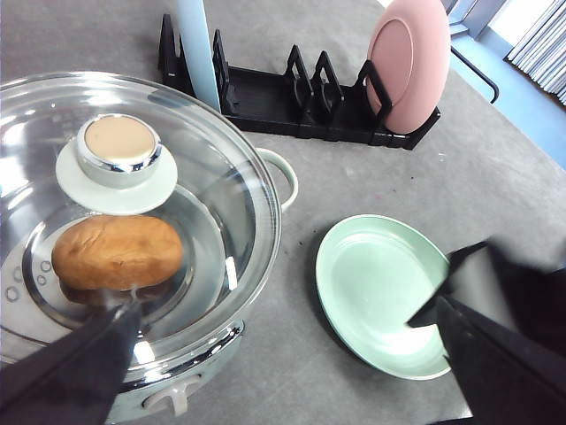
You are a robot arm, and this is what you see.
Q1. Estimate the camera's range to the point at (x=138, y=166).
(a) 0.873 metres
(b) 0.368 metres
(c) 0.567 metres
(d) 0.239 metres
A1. d

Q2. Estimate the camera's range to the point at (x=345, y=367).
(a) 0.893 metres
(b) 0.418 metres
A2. b

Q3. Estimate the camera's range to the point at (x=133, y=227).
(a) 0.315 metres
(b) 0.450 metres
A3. a

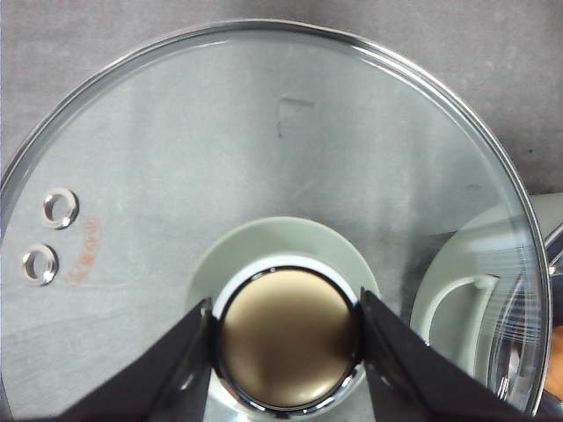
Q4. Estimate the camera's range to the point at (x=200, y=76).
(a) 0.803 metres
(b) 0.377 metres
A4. b

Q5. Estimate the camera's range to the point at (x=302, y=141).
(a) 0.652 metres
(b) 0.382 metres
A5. b

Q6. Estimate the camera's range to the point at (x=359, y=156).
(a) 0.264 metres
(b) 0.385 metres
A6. b

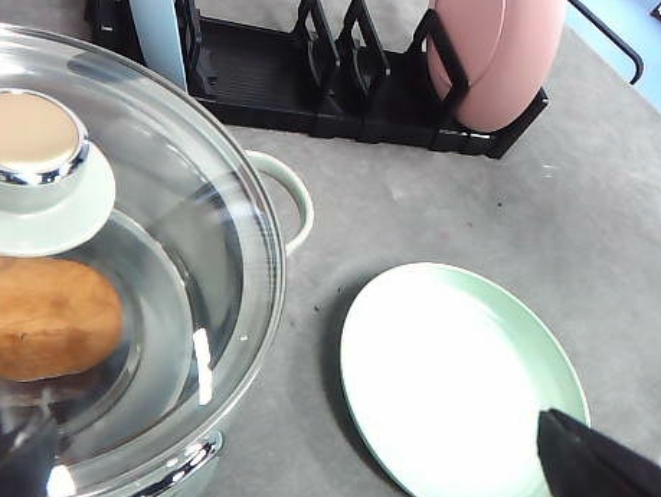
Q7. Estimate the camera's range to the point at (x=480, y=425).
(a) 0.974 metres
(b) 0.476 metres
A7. b

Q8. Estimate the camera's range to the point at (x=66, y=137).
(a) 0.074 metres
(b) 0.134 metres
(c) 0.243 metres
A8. c

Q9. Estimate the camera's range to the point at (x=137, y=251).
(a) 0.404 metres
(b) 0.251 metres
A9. a

